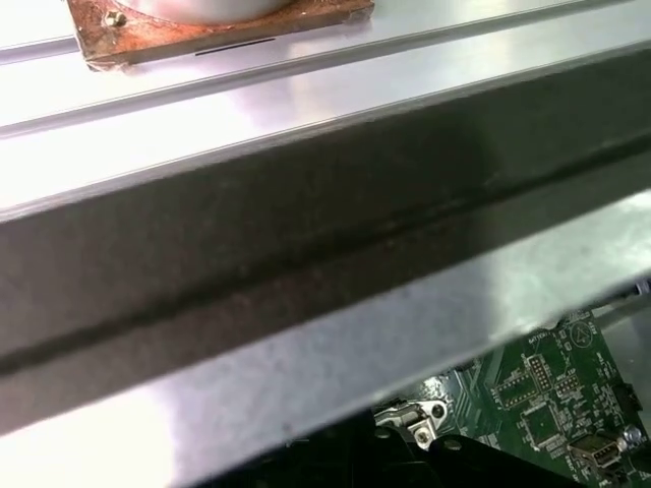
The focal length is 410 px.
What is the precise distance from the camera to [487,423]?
7.06 inches

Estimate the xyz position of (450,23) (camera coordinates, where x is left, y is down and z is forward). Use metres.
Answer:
(-0.078, -0.138, 0.245)

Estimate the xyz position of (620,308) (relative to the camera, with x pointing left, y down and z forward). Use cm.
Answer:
(-16.5, 3.3, 22.1)

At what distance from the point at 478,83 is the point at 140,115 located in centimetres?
19.1

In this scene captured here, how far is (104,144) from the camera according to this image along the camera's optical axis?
0.20m

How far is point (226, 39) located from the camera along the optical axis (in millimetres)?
213

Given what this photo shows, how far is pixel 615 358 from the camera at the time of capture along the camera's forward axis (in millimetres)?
213

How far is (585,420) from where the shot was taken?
0.19 m

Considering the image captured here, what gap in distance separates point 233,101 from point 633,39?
0.26m

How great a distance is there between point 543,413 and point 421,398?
61 mm

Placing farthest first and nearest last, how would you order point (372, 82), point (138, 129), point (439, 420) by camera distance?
point (372, 82) → point (138, 129) → point (439, 420)

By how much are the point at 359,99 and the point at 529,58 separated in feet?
0.38

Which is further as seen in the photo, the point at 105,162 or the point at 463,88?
the point at 463,88

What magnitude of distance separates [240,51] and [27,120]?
0.11 m

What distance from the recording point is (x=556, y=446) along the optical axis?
183 millimetres

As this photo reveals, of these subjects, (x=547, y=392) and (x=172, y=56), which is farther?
(x=172, y=56)

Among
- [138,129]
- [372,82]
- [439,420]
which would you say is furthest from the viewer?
[372,82]

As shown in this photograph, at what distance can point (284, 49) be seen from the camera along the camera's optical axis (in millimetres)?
223

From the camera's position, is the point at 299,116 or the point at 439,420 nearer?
the point at 439,420

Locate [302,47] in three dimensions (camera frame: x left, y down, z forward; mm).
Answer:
(12, -113, 225)

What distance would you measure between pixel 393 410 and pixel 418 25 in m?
0.22

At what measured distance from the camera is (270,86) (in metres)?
0.22

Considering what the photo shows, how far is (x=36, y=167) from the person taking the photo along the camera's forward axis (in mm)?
187
